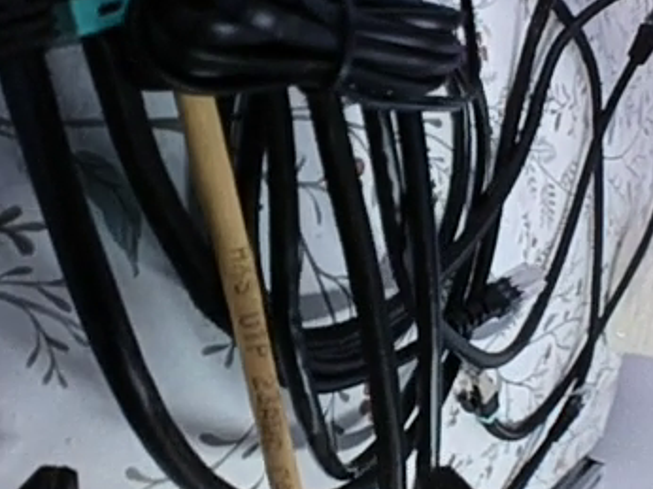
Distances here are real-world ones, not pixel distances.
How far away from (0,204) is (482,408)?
8.71 inches

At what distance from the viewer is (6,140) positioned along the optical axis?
0.092 metres

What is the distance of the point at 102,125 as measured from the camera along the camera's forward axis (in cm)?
10.6

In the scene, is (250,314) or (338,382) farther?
(338,382)

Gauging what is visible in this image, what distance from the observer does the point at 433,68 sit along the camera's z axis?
0.354ft

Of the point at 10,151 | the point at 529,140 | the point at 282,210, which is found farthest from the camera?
the point at 529,140

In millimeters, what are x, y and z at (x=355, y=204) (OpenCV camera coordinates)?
(5, -7, 119)

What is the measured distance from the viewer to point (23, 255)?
0.099 metres

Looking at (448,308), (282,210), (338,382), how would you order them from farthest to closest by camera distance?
(448,308), (338,382), (282,210)

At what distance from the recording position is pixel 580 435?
19.27 inches

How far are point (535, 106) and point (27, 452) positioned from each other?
223mm

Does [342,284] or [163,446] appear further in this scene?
[342,284]

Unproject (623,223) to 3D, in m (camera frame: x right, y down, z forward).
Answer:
(0.235, -0.012, 0.473)

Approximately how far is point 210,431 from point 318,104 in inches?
3.10

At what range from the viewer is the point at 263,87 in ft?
0.295

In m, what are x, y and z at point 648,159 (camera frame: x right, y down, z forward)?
(0.297, -0.070, 0.539)

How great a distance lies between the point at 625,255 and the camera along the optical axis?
46.4cm

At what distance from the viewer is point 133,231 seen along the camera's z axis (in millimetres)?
116

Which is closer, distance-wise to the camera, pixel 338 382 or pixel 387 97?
pixel 387 97

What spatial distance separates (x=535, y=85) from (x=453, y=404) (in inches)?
5.35

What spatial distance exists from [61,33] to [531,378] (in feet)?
1.032

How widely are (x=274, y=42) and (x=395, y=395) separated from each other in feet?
0.263

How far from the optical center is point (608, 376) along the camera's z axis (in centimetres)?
54.1
